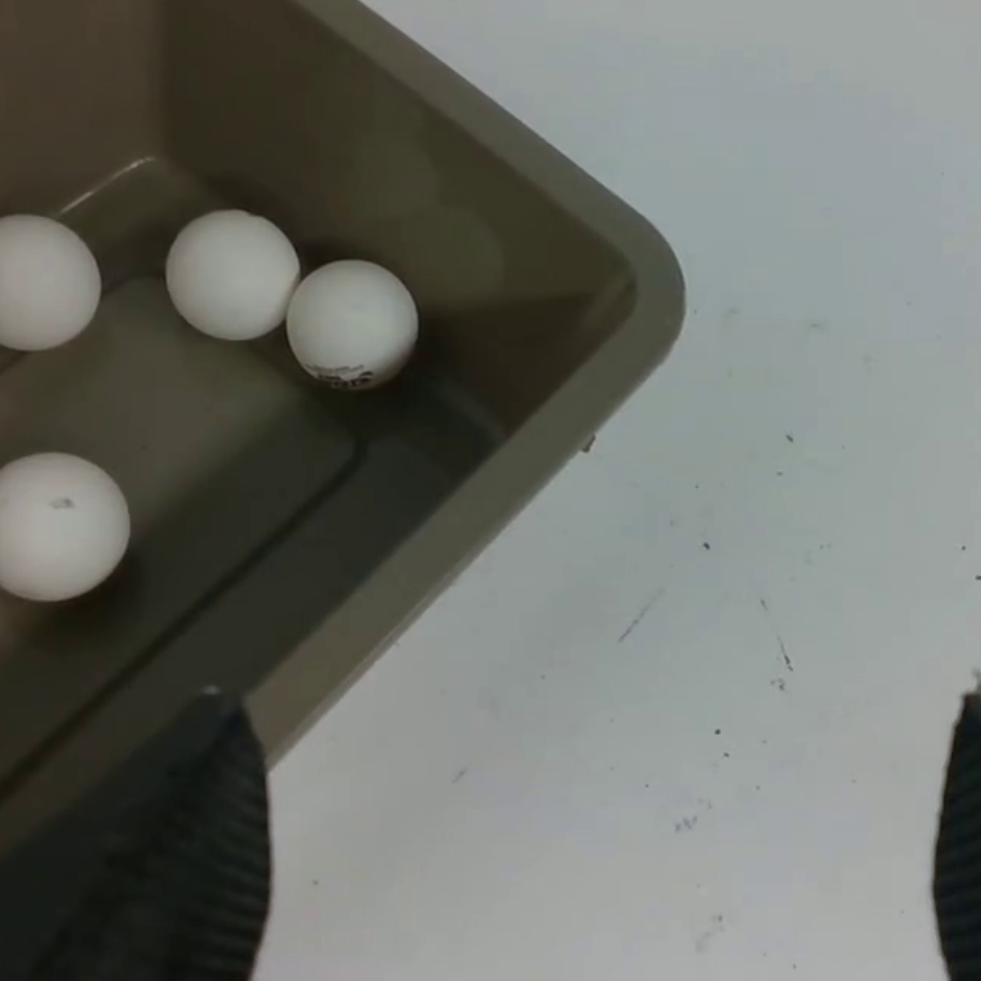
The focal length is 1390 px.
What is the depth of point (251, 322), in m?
0.431
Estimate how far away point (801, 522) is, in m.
0.453
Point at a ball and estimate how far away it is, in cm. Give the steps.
Position in the image: (48, 513)
Opposite edges: (50, 453), (50, 601)
Span in pixels = 601 - 453 = 148 px
Actual span: about 4.0 cm
Depth = focal length * actual span / span in pixels = 1390 * 4.0 / 148 = 37.6 cm
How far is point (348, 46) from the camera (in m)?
0.399
